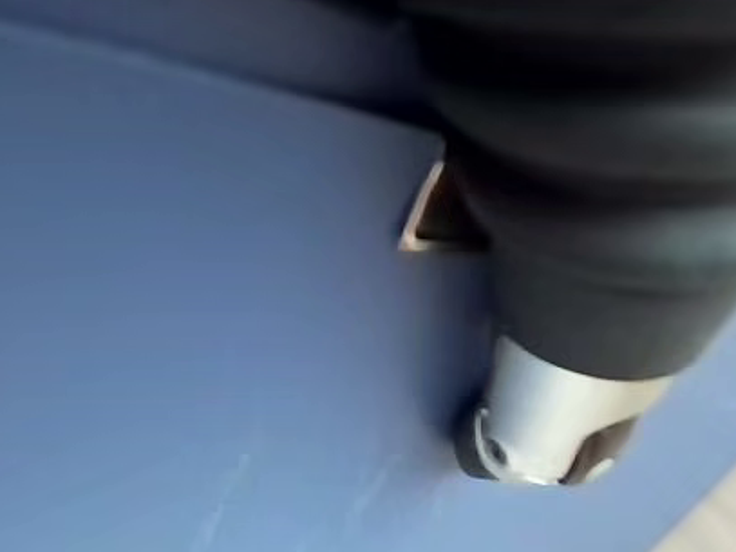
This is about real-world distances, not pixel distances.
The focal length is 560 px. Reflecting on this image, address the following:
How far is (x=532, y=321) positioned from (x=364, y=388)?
28mm

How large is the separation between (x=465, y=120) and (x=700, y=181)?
26 millimetres

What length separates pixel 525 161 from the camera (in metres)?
0.073

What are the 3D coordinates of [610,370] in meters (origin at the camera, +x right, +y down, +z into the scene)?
(0.038, 0.015, 0.092)

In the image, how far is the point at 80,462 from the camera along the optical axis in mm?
67

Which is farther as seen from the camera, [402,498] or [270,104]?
[402,498]

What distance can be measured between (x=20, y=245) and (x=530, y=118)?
2.23 inches

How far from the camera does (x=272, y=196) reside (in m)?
0.070

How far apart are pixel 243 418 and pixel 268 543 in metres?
0.033

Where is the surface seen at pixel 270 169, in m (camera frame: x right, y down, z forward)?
(-0.012, -0.013, 0.068)

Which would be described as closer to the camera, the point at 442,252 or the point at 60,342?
the point at 60,342

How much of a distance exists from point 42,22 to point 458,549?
0.484 ft

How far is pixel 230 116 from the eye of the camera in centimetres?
6.3

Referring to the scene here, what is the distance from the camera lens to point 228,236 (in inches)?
2.68

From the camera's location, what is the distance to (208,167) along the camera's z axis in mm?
64

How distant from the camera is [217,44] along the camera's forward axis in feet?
0.195

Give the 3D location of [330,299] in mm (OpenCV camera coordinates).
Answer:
(-5, 3, 78)

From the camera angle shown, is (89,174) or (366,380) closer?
(89,174)

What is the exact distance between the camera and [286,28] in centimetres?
6.3

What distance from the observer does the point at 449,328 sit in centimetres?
9.6
